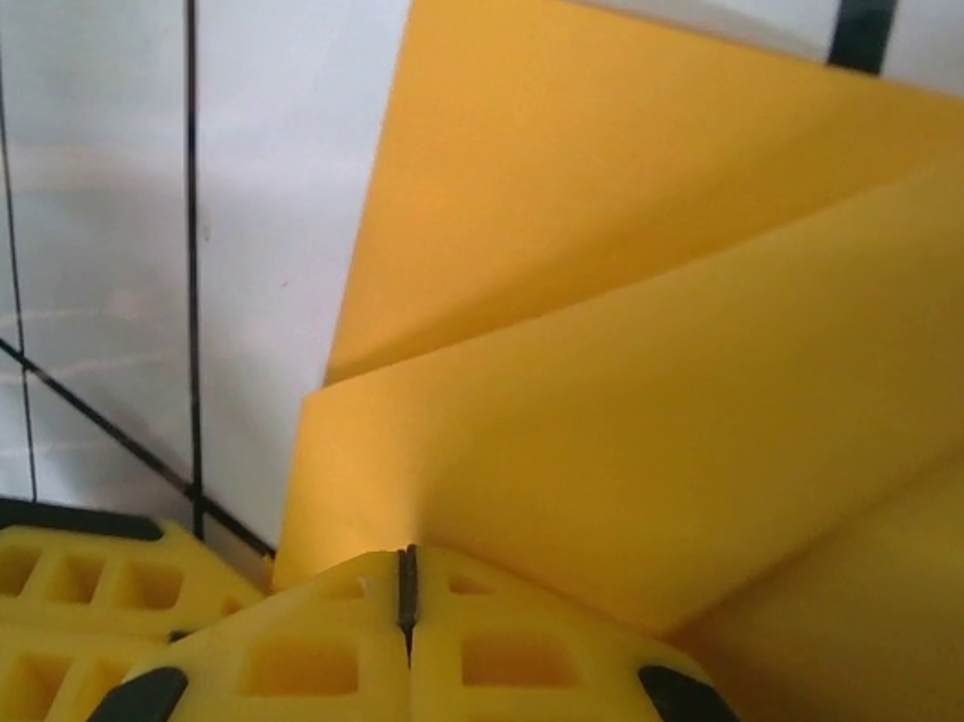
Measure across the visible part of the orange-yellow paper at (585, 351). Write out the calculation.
Real span ≈ 6.9 cm
Edge pixels: (347, 291), (963, 448)
Apparent span = √((963 − 347)² + (448 − 291)²) = 636 px
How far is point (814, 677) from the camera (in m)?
0.065
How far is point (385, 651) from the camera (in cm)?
6.7
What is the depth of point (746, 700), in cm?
6.9
